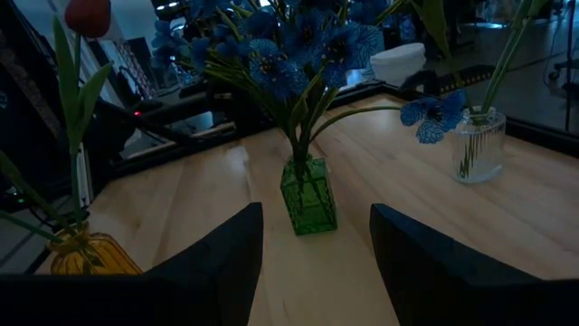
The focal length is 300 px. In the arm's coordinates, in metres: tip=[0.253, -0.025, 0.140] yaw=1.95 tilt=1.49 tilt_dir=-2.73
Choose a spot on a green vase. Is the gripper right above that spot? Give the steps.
Green vase: pixel (308, 195)
Where the gripper would land: below the picture
Error right in the picture: about -0.023 m
Error up in the picture: about 0.187 m
Picture right, in the arm's axes = (cos(yaw), sin(yaw)) = (cos(1.95), sin(1.95)) = (-0.370, 0.929)
Picture up, in the arm's axes = (-sin(yaw), cos(yaw)) = (-0.929, -0.370)
Move = error right * picture right + error up * picture up = -0.023 * (-0.370, 0.929) + 0.187 * (-0.929, -0.370) = (-0.165, -0.091) m
Target = tip + move = (0.253, -0.025) + (-0.165, -0.091) = (0.088, -0.116) m
Distance to move = sqrt((-0.165)^2 + (-0.091)^2) = 0.188 m
Lined up (within 0.02 m)? 0.188 >= 0.02, so no
